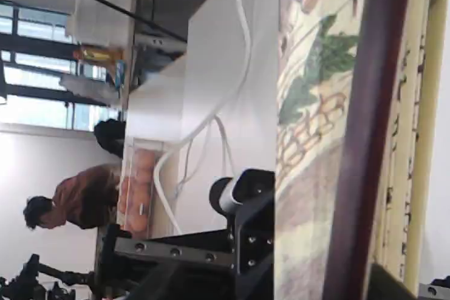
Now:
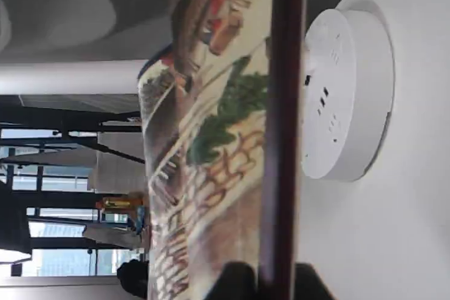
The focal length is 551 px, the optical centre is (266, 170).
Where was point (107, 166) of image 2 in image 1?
[86, 12]
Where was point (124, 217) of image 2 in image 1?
[102, 71]
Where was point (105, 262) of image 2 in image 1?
[83, 117]
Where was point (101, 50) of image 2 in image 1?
out of view
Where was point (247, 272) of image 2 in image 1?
on the gripper
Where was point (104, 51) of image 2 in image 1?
out of view
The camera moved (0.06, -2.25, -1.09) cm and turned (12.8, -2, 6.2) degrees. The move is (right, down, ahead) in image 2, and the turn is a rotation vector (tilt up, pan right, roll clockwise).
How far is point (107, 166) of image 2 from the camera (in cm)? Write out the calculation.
In image 1: (86, 12)
Lens distortion: small
Without the rotation = (86, 12) rotated by (-12.8, 2, -6.2) degrees = (104, 158)
Shift in y = 158 - 166 = -8 px, too small to triangulate
Depth by eye ~ 266.5 cm
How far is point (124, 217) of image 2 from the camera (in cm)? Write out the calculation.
In image 1: (102, 71)
Lens distortion: small
Without the rotation = (102, 71) rotated by (-12.8, 2, -6.2) degrees = (122, 212)
Shift in y = 212 - 217 = -5 px, too small to triangulate
Depth by eye ~ 315.6 cm
